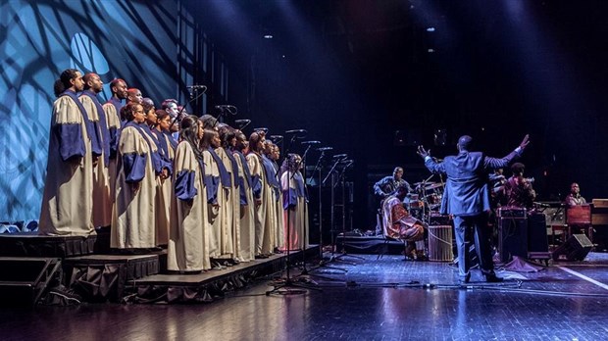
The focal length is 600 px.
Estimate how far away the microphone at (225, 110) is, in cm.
711.7
